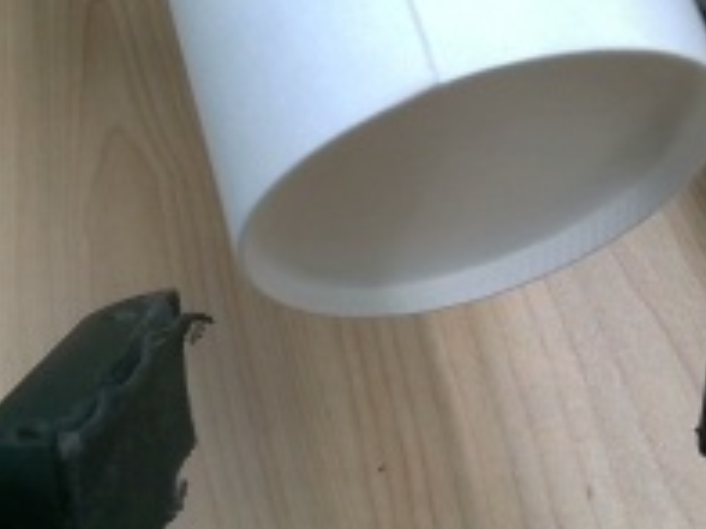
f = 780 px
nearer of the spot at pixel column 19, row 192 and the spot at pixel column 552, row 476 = the spot at pixel column 552, row 476
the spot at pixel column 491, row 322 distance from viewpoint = 192 mm
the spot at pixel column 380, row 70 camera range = 89 mm
